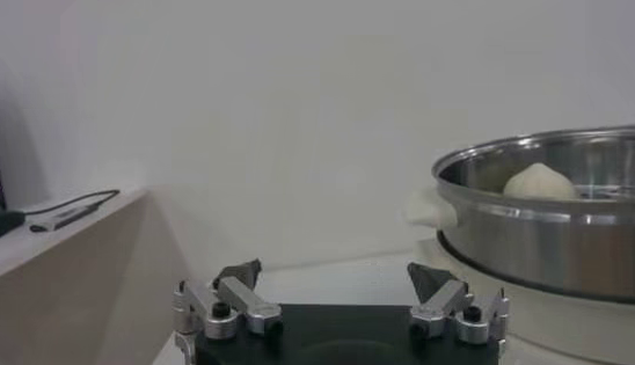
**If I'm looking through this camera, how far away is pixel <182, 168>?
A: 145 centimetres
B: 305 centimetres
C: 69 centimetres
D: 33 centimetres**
C

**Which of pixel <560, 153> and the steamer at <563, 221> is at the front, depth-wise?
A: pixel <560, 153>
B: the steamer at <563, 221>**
B

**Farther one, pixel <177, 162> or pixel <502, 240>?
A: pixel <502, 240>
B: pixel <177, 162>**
B

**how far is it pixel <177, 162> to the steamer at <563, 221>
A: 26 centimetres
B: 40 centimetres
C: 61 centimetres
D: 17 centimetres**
C

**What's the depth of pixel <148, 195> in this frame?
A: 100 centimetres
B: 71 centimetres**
B

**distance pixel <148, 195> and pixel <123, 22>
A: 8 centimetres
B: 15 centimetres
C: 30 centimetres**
C

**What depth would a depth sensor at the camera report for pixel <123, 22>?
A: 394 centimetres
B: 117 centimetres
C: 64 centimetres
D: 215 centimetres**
C

